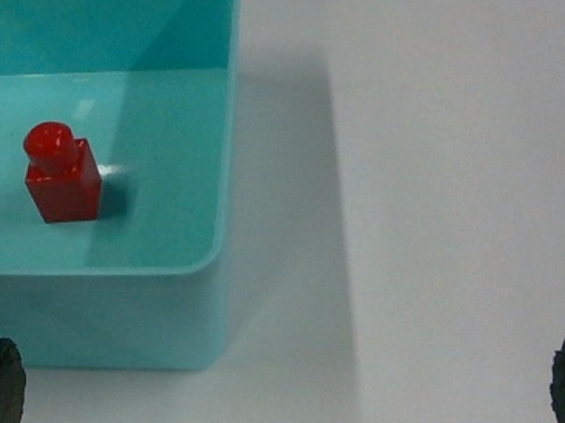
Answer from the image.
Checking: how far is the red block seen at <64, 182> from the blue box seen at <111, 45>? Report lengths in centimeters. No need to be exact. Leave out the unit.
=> 13
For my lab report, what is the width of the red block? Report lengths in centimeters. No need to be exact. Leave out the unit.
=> 4
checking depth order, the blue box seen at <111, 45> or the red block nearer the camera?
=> red block
